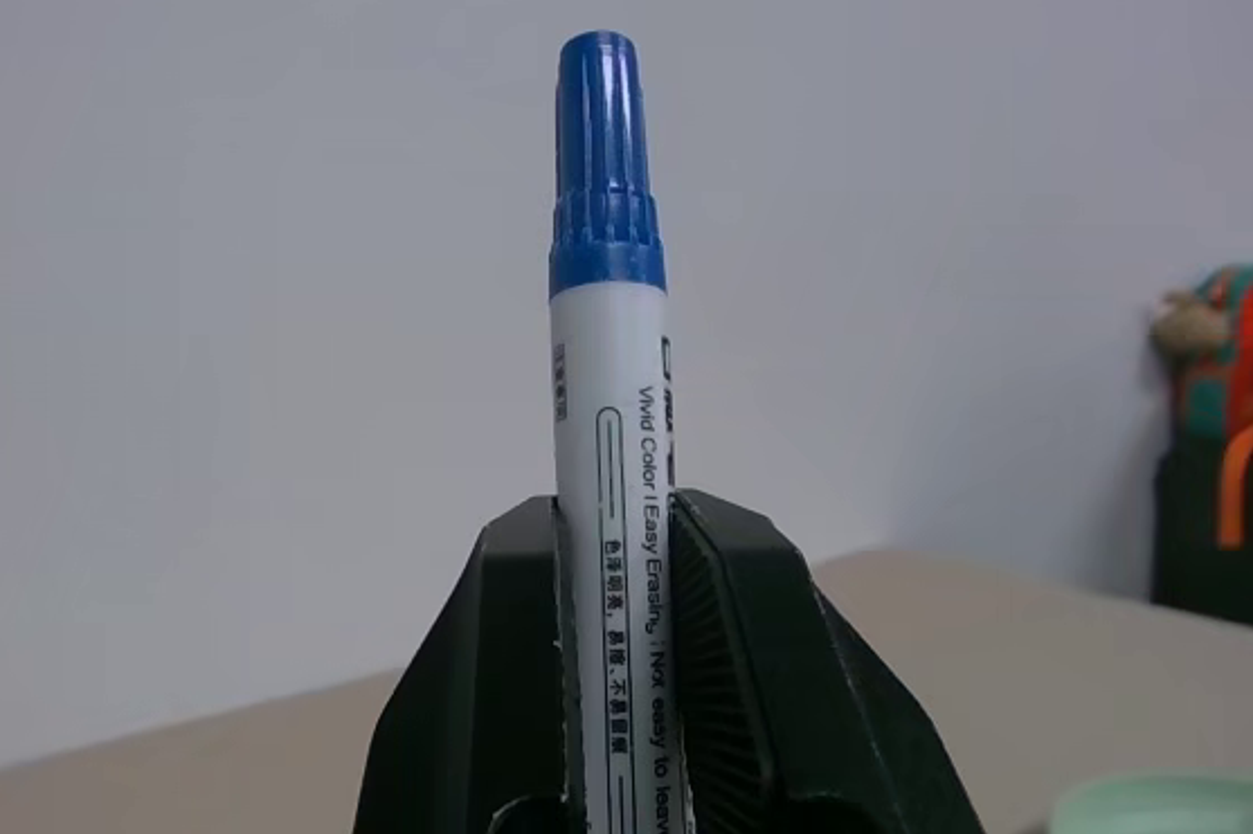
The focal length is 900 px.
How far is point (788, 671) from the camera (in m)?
0.065
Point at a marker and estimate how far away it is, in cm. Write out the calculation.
Location: (606, 264)
Opposite edges: (560, 510), (666, 505)
Size in the image = √((666 - 560)² + (510 - 505)²) = 106 px
True size ≈ 1.1 cm
Distance from the camera = focal length × true size / size in the image = 900 × 1.1 / 106 = 9.3 cm
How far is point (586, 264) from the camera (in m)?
0.094
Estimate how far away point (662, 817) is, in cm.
8.7
